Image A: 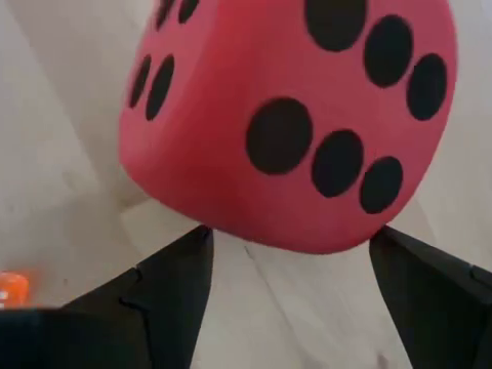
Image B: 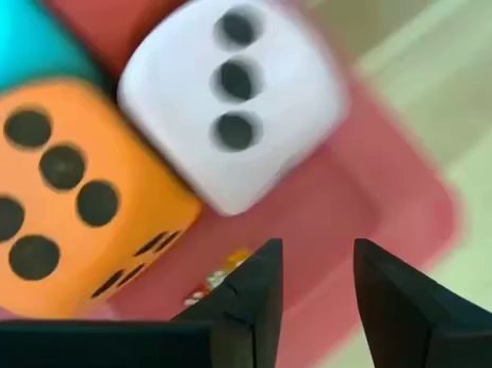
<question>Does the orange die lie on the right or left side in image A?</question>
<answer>left</answer>
